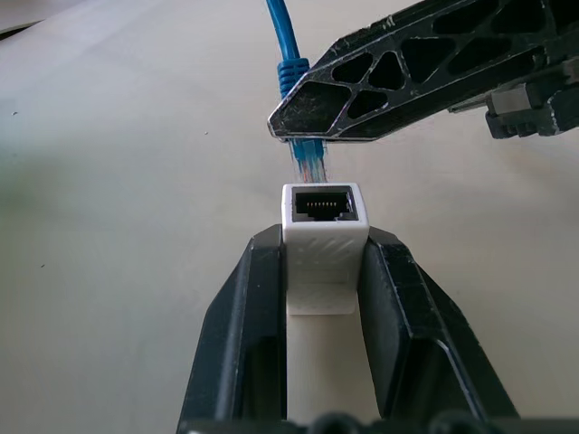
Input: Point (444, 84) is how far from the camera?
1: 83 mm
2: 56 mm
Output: 1
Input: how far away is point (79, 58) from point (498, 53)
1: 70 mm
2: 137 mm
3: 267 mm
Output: 3
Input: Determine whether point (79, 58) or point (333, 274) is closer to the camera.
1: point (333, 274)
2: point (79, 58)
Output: 1
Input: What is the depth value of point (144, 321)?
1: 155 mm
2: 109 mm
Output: 2
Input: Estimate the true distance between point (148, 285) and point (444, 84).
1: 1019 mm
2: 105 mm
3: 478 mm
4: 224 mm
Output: 2
